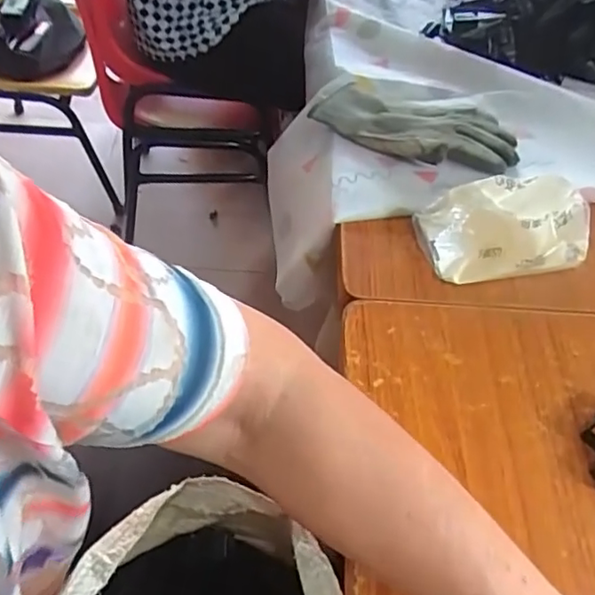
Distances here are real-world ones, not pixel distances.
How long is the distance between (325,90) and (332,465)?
518 millimetres

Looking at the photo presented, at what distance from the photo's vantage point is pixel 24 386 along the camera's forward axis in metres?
0.217

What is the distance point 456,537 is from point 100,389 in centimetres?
19.1

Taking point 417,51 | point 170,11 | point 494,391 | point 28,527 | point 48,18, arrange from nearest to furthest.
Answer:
point 28,527
point 494,391
point 417,51
point 170,11
point 48,18

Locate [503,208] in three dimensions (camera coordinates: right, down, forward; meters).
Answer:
(0.191, -0.083, 0.547)

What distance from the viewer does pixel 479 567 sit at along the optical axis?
0.973 ft

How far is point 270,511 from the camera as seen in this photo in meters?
0.373

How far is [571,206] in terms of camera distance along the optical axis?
527 mm

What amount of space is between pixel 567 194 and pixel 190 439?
40.1cm

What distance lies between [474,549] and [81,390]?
20.9cm

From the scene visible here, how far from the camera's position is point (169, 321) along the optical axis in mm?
253

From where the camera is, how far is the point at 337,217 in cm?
58.6

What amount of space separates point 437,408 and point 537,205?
0.217 meters

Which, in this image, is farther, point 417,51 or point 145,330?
point 417,51

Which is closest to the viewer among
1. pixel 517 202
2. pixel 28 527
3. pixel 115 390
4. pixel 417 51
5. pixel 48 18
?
pixel 115 390

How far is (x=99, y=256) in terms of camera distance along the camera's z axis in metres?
0.237

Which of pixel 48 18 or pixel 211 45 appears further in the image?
pixel 48 18

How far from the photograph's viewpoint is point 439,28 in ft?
2.601

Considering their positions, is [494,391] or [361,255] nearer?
[494,391]

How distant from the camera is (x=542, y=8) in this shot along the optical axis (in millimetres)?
774

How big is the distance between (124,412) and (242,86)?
2.840 feet

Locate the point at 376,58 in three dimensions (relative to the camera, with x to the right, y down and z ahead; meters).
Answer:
(0.103, -0.313, 0.773)

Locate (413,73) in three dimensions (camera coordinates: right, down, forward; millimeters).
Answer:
(145, -281, 740)
